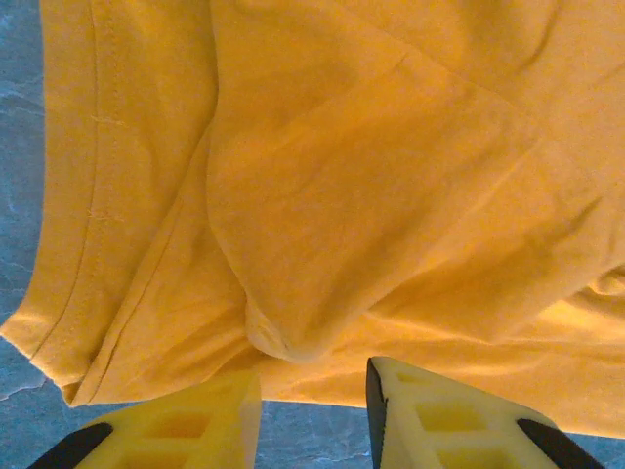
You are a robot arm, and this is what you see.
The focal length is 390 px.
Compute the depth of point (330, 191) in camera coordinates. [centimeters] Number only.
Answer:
15.1
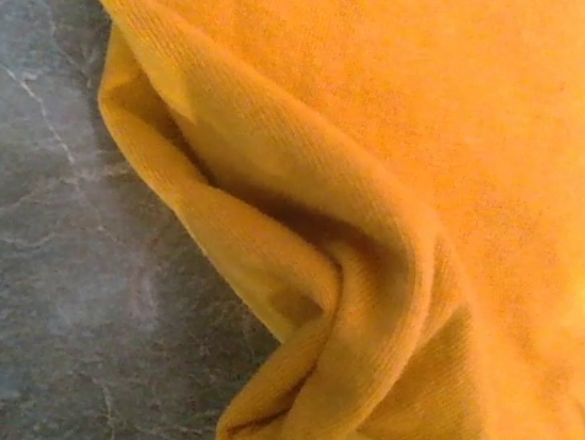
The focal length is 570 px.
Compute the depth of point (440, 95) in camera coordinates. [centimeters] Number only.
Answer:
11.6
